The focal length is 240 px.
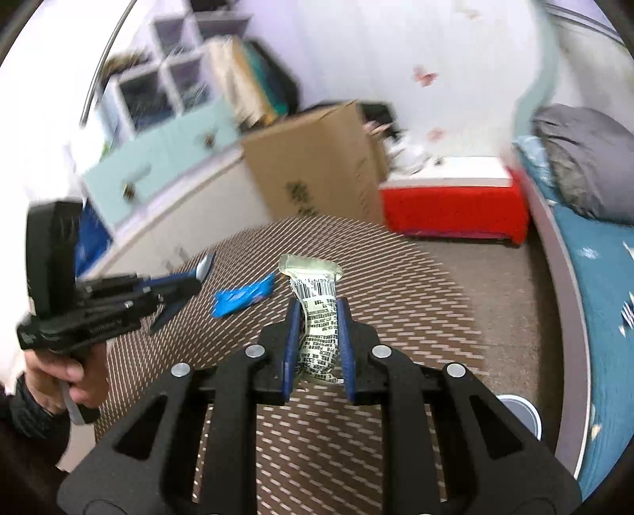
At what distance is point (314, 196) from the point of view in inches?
37.29

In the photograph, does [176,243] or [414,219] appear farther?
[414,219]

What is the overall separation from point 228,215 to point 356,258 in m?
0.78

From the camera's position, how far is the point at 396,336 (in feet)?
0.68

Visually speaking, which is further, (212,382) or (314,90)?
(314,90)

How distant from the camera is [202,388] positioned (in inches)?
2.41

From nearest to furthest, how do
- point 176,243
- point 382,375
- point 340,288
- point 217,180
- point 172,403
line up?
point 172,403 → point 382,375 → point 340,288 → point 176,243 → point 217,180

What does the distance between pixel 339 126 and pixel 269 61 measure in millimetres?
735

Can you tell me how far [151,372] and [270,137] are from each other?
2.717ft

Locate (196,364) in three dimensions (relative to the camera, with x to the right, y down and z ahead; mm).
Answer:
(-149, 147, 246)

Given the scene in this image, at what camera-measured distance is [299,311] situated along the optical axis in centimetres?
10.9

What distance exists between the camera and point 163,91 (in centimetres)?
71.1

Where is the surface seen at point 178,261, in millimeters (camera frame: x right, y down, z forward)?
(-504, 61, 774)

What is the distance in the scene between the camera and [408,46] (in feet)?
2.93

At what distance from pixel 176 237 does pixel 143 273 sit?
17.7 cm

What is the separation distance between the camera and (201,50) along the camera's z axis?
2.603 feet

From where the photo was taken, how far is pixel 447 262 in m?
1.11

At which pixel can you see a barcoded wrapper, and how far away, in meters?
[319, 337], 0.107 meters
